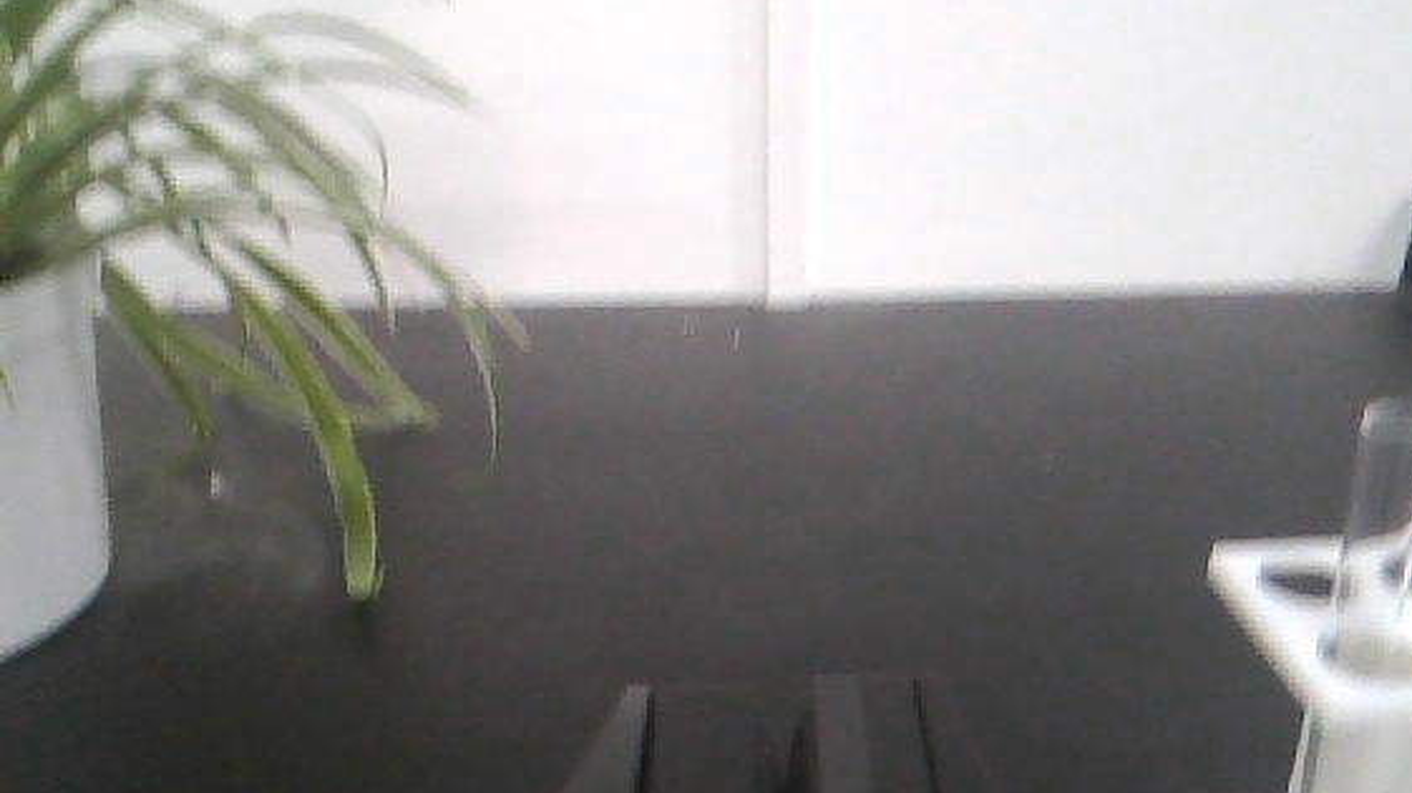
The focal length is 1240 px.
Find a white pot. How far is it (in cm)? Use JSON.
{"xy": [54, 472], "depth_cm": 45.3}
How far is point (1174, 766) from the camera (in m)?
0.402
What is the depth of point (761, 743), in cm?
10.7
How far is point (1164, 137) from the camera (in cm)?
83.0
